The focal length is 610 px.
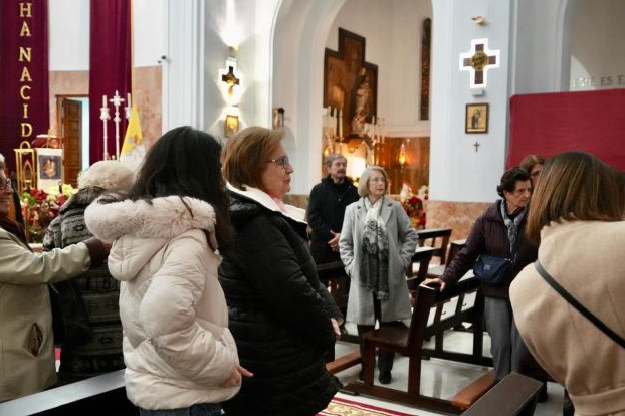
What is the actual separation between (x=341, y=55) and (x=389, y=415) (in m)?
12.5

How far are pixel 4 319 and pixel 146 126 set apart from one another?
9261 millimetres

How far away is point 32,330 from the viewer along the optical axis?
2698 mm

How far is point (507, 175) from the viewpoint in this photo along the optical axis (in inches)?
142

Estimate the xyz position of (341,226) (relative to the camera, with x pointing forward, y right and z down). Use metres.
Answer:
(5.82, 0.28, 0.18)

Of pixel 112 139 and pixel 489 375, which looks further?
pixel 112 139

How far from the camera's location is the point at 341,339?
5.65m

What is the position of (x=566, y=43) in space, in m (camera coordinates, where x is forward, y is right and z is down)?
(8.47, 3.56, -2.30)

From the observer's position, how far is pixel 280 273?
1895mm

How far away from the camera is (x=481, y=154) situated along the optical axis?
28.0 ft

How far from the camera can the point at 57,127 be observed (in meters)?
12.7

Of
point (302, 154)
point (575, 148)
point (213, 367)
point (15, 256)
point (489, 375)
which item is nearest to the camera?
point (213, 367)

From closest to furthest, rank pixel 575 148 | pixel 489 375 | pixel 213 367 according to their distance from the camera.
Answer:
pixel 213 367, pixel 489 375, pixel 575 148

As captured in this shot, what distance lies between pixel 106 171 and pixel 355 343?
3461 mm

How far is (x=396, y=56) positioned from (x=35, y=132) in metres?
9.65

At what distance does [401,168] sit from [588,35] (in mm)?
6192

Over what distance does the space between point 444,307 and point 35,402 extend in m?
5.67

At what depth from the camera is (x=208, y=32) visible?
1001 centimetres

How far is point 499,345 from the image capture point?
12.3 feet

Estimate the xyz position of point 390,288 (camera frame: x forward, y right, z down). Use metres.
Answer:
(4.53, 0.59, 0.61)

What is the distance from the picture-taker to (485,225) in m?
3.73

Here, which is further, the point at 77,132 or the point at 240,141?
the point at 77,132

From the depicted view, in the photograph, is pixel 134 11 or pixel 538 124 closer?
pixel 538 124
